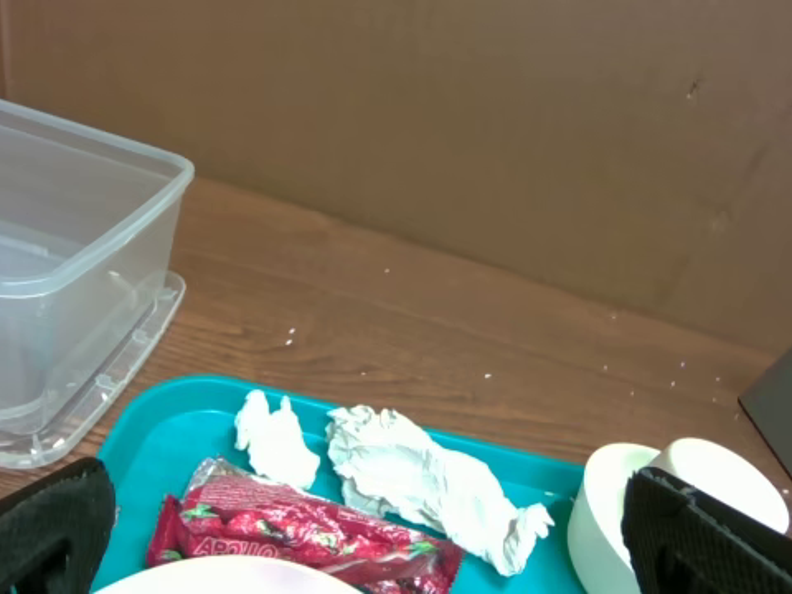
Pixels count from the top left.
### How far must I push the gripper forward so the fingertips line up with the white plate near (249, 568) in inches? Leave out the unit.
3

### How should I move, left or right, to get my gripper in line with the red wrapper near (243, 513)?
left

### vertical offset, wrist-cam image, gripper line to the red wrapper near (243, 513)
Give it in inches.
4 down

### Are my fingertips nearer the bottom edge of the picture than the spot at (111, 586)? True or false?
false

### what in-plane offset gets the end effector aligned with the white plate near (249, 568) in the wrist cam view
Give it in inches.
2 to the left; 5 down

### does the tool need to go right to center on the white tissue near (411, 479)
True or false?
true

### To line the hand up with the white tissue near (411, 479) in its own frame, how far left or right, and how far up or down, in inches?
1 to the right; 6 down

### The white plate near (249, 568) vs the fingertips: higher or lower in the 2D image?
lower

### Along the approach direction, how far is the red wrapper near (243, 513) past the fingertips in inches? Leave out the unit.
4

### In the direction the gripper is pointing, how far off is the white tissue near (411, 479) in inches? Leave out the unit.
6

